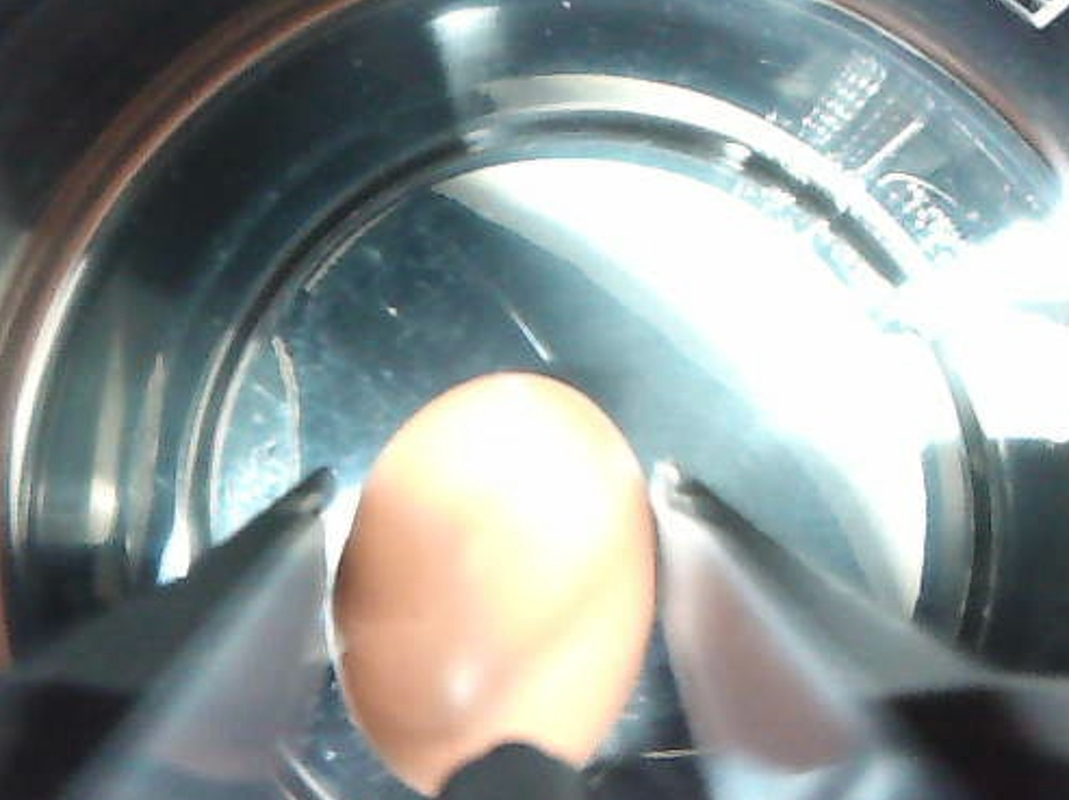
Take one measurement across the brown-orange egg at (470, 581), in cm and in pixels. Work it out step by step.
Real span ≈ 4.0 cm
Opposite edges: (331, 610), (656, 544)
Apparent span = √((656 - 331)² + (610 - 544)²) = 332 px
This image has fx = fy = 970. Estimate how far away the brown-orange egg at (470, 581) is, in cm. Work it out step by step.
Depth = focal length × real span / apparent span = 970 × 4.0 / 332 = 11.7 cm
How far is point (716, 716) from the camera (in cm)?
10.6
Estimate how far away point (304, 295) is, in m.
0.186
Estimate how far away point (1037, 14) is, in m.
0.139
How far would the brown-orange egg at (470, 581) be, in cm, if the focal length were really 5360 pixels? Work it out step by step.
Depth = focal length × real span / apparent span = 5360 × 4.0 / 332 = 64.6 cm
